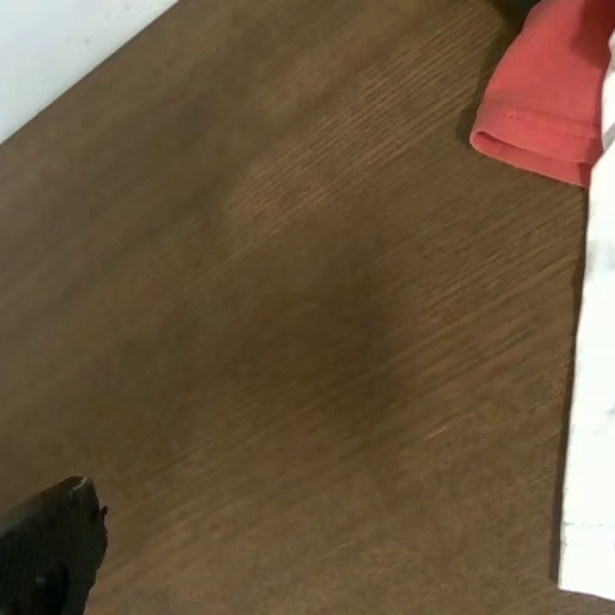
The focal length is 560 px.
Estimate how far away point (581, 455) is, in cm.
18.3
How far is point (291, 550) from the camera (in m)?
0.214
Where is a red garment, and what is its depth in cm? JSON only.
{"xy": [538, 120], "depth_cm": 20.3}
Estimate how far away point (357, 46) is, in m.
0.248
